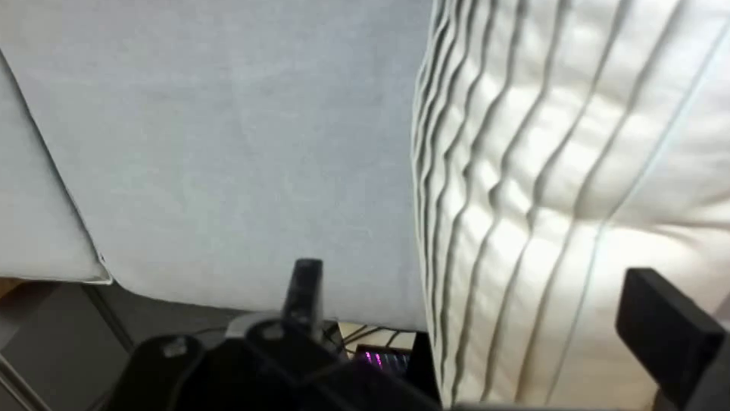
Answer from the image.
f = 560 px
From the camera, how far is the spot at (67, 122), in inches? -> 22.4 in
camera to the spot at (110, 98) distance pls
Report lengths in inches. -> 21.0 in
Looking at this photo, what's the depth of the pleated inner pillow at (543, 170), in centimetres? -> 19.3 cm
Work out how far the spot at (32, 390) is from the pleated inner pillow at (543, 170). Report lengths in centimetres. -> 164.5 cm
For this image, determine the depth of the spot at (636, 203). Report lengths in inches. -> 7.3 in
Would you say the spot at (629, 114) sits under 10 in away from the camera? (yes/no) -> yes
